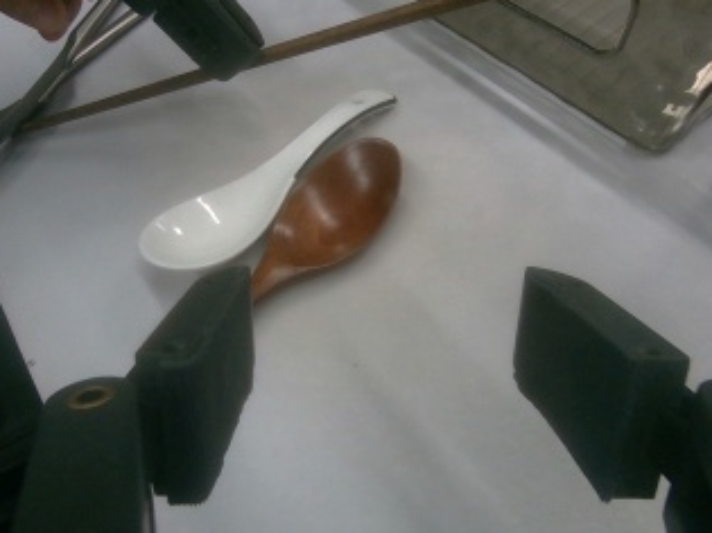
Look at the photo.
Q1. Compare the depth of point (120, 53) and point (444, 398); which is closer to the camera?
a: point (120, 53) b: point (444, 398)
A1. b

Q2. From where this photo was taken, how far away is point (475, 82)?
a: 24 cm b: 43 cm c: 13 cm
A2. a

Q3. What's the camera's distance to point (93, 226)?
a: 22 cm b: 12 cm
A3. a

